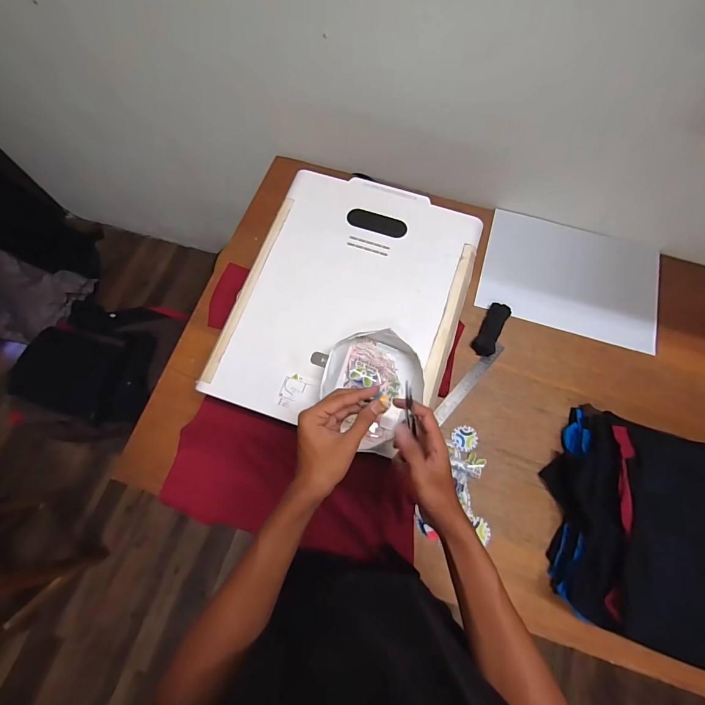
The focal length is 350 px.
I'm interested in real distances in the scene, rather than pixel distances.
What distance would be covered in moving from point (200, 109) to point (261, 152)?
13.97 inches

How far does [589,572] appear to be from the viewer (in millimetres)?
604

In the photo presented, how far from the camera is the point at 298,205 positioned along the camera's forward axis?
720mm

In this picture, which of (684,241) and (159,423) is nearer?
(159,423)

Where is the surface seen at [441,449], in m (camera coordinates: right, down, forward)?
(0.110, 0.119, 0.434)

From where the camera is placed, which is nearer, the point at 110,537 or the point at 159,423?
the point at 159,423

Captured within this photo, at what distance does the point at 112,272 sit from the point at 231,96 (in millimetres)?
1139

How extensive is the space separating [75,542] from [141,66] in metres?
2.185

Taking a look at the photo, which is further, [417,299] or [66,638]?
[66,638]

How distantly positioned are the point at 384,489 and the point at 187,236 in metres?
1.909

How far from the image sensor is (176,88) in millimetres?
1807

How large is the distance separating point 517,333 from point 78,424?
117.9cm

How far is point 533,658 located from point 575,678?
134.2 centimetres

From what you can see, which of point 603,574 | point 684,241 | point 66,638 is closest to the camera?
point 603,574

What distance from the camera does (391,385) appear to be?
0.597 metres

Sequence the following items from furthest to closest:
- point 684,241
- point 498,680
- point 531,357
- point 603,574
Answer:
point 684,241
point 531,357
point 603,574
point 498,680

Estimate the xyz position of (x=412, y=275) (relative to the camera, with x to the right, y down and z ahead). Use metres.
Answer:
(0.116, -0.147, 0.678)

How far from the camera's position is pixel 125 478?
692mm

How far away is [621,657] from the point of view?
2.085 feet

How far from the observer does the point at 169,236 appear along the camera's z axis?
2.013 metres

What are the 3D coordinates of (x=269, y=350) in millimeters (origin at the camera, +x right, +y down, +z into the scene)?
(-149, -4, 630)

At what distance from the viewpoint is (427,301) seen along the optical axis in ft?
2.173

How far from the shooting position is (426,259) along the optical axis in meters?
0.681
